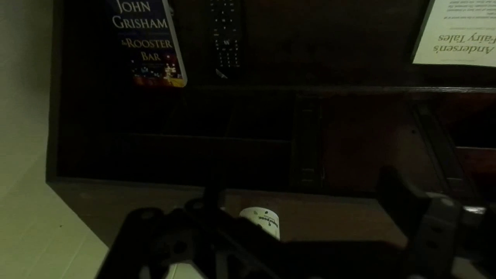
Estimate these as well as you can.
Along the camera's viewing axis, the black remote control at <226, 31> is 466 mm out.
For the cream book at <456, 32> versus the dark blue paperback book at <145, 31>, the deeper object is the dark blue paperback book.
